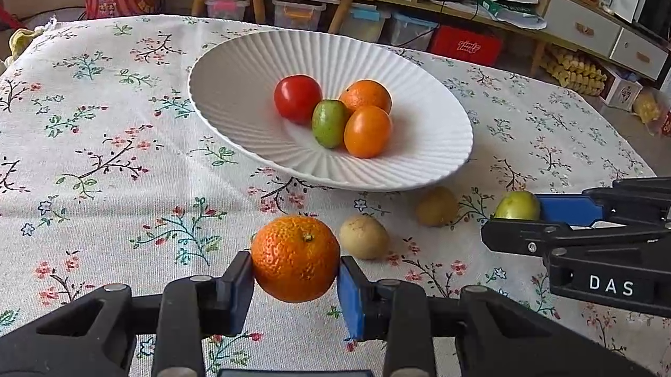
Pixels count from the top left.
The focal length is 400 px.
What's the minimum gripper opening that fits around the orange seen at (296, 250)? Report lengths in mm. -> 33mm
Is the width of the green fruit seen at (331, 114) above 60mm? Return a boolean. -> False
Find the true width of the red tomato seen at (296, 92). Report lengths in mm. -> 32mm
